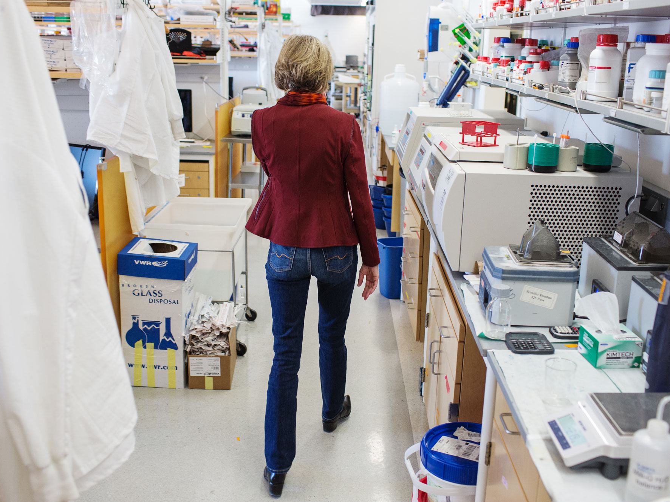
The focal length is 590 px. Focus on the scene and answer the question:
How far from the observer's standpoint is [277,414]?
2070mm

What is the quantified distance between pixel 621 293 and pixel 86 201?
132cm

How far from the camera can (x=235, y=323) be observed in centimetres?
287

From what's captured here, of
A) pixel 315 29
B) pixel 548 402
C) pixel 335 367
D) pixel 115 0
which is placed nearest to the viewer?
pixel 548 402

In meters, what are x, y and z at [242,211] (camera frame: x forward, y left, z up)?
(3.45, 0.54, 0.23)

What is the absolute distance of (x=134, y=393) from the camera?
8.94ft

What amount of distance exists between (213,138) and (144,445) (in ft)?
10.6

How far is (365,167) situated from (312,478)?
1.17 m

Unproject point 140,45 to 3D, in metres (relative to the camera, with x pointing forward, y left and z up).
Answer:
(2.73, 0.90, 0.95)

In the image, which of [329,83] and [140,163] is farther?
[140,163]

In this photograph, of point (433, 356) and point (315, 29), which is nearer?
point (433, 356)

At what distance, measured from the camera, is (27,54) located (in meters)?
1.04

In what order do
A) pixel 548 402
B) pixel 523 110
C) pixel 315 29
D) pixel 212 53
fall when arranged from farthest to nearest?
1. pixel 315 29
2. pixel 212 53
3. pixel 523 110
4. pixel 548 402

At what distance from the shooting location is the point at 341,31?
13.6m

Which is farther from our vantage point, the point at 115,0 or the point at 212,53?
the point at 212,53

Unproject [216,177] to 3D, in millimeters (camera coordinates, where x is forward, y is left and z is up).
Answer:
(4750, 952, 587)

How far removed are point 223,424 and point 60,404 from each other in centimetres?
152

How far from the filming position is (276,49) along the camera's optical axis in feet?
25.3

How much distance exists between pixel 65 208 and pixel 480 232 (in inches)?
50.2

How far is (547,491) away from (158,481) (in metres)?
1.58

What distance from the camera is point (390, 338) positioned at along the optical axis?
11.1 feet

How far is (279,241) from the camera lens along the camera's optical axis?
1959 mm

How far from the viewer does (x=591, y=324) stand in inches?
62.4
